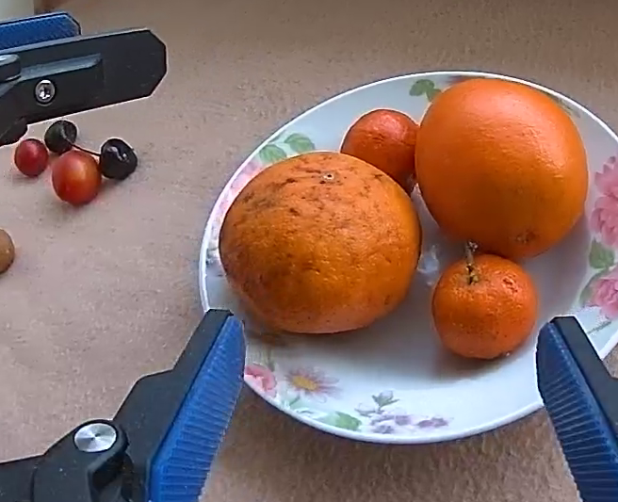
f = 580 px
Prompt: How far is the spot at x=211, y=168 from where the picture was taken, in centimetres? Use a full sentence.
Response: The estimated depth of the spot at x=211, y=168 from the camera is 32.2 centimetres.

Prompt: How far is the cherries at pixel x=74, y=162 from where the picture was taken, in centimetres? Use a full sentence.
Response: The estimated depth of the cherries at pixel x=74, y=162 from the camera is 32.7 centimetres.

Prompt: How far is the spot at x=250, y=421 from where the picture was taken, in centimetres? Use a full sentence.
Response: The estimated depth of the spot at x=250, y=421 from the camera is 22.1 centimetres.

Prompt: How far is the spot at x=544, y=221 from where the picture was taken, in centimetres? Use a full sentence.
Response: The estimated depth of the spot at x=544, y=221 from the camera is 18.7 centimetres.

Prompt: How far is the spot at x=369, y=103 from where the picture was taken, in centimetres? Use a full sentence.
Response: The estimated depth of the spot at x=369, y=103 from the camera is 27.7 centimetres.

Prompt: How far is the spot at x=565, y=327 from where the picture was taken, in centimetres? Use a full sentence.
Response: The estimated depth of the spot at x=565, y=327 from the camera is 10.5 centimetres.

